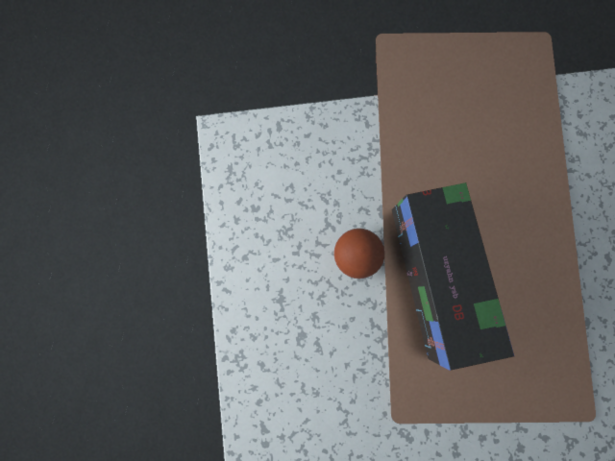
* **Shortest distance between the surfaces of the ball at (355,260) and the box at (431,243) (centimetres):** 3.2
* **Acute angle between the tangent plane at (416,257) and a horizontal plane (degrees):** 90
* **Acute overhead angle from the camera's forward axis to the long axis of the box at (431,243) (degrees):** 11
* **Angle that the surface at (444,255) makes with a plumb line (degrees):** 90
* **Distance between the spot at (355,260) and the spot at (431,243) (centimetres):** 10.0
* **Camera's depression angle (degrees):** 81
